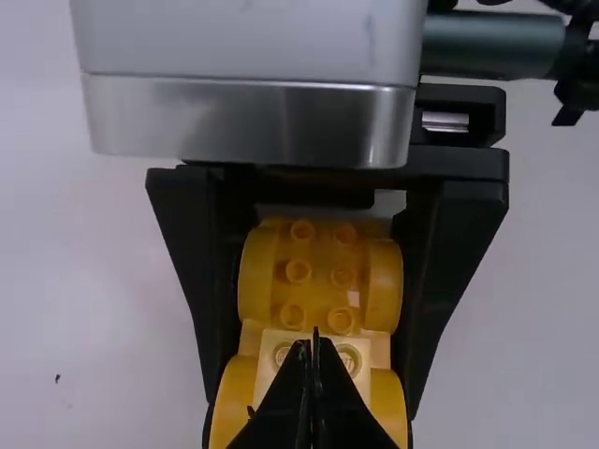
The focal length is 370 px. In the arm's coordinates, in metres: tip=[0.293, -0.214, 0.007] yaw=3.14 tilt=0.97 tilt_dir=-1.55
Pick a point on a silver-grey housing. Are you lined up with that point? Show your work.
Silver-grey housing: at (254, 121)
Spot straight below the gripper: (315, 382)
Error right in the picture: about -0.004 m
Error up in the picture: about 0.021 m
Picture right, in the arm's axes = (cos(yaw), sin(yaw)) = (cos(3.14), sin(3.14)) = (-1.000, 0.002)
Picture up, in the arm's axes = (-sin(yaw), cos(yaw)) = (-0.002, -1.000)
Move = error right * picture right + error up * picture up = -0.004 * (-1.000, 0.002) + 0.021 * (-0.002, -1.000) = (0.004, -0.021) m
Target = tip + move = (0.293, -0.214) + (0.004, -0.021) = (0.297, -0.235) m
Length of the move = sqrt(0.004^2 + (-0.021)^2) = 0.021 m
Lined up (within 0.02 m)? 0.021 >= 0.02, so no
